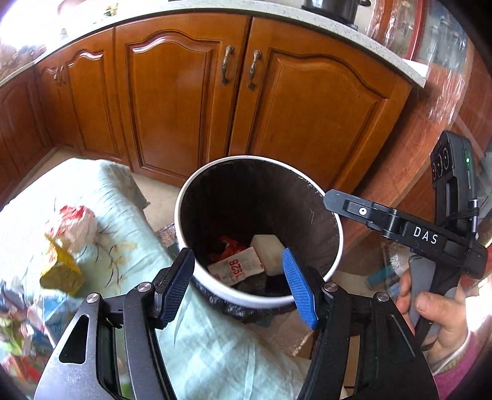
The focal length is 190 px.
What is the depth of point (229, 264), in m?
0.292
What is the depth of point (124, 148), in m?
0.719
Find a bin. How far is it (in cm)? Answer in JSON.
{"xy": [334, 222], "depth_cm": 22.5}
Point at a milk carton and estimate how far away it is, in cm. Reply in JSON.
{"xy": [237, 268], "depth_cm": 29.0}
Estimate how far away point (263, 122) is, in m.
0.505
